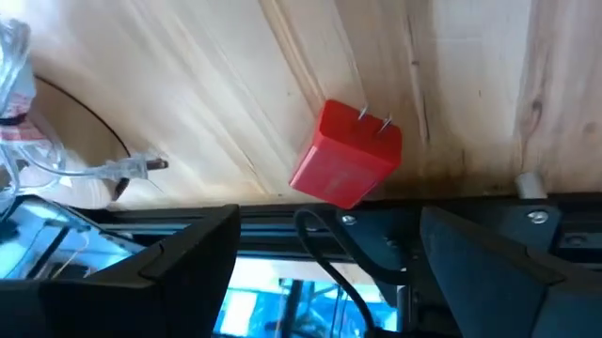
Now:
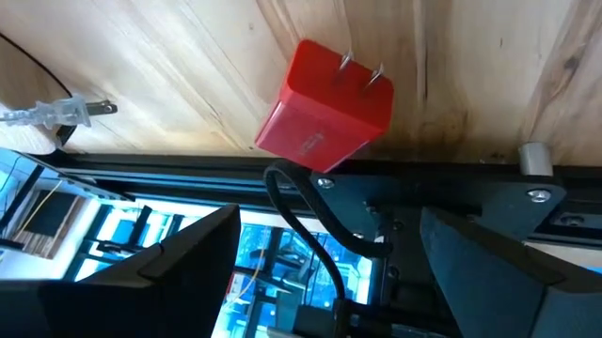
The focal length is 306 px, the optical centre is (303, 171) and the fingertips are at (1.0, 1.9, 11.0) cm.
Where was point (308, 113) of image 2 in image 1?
[335, 153]
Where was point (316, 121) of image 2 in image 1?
[341, 161]
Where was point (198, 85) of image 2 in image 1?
[240, 142]
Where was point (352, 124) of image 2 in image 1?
[370, 161]
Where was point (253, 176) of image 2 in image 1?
[281, 221]
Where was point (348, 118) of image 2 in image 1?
[367, 156]
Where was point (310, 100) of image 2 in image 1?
[337, 143]
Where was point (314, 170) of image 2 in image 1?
[339, 207]
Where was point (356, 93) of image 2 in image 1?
[373, 137]
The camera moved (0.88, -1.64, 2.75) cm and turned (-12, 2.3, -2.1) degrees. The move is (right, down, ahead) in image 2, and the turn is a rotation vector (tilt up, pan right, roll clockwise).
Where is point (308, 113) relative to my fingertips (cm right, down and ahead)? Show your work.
Match in image 1: (335, 153)
Lens distortion: small
Without the rotation = (335, 153) rotated by (12, -2.3, 2.1) degrees = (325, 88)
Parallax in y = 88 - 113 = -25 px
Pixels from centre = 88 - 171 = -83 px
Depth = (focal length × move down - pixels from centre × move ahead) / parallax = (306 × (-1.64) - (-83) × 2.75) / (-25) = (-501.84 - (-228.25)) / (-25) = -273.59 / (-25) = 10.9 cm
Right of the camera = (x - centre x) × depth / focal length = (308 - 303) × 10.9 / 306 = 0.2 cm
Down from the camera = (y - centre y) × depth / focal length = (113 - 171) × 10.9 / 306 = -2.1 cm
From the fingertips = (right, down, depth) - fingertips = (0.2, -2.1, 10.9) - (1.0, 1.9, 11.0) = (-0.8, -4.0, -0.1) cm
If I closed now, would that point be between the fingertips? no
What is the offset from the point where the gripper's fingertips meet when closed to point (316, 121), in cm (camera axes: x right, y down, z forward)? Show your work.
Match in image 1: (341, 161)
Lens distortion: small
Without the rotation = (341, 161) rotated by (12, -2.3, 2.1) degrees = (331, 97)
Parallax in y = 97 - 121 = -24 px
Pixels from centre = 97 - 171 = -74 px
Depth = (focal length × move down - pixels from centre × move ahead) / parallax = (306 × (-1.64) - (-74) × 2.75) / (-24) = (-501.84 - (-203.5)) / (-24) = -298.34 / (-24) = 12.4 cm
Right of the camera = (x - centre x) × depth / focal length = (316 - 303) × 12.4 / 306 = 0.5 cm
Down from the camera = (y - centre y) × depth / focal length = (121 - 171) × 12.4 / 306 = -2.0 cm
From the fingertips = (right, down, depth) - fingertips = (0.5, -2.0, 12.4) - (1.0, 1.9, 11.0) = (-0.5, -3.9, 1.4) cm
If I closed now, would that point be between the fingertips? no
